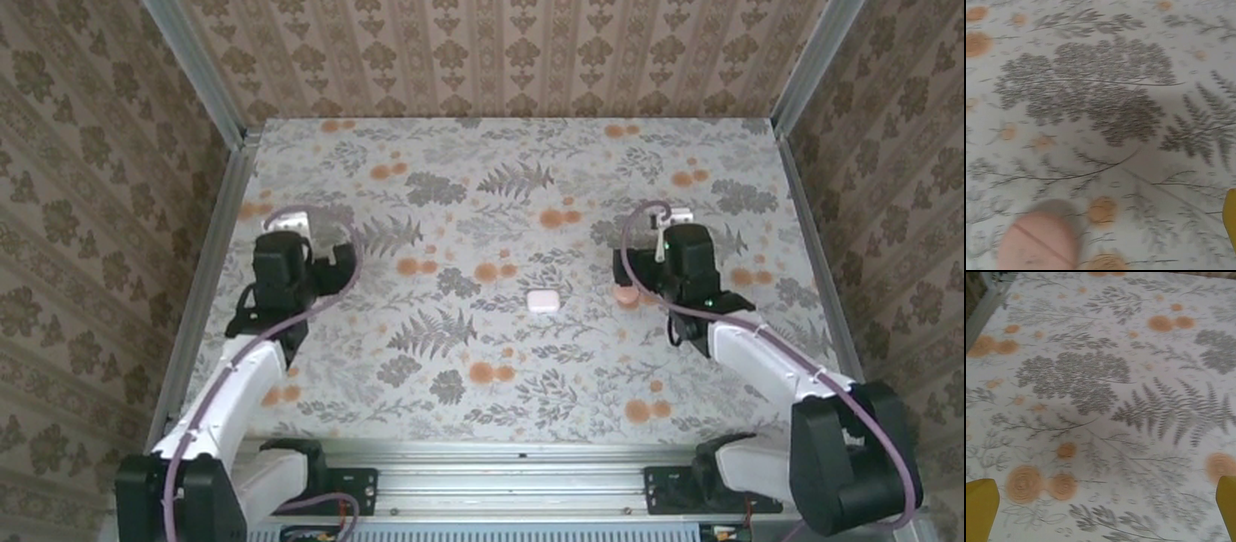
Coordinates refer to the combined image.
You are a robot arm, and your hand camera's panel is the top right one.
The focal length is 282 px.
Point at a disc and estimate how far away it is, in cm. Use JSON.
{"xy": [1040, 241], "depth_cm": 16.9}
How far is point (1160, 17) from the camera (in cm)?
27.6
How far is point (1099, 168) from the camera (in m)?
0.21
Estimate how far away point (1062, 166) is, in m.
0.21
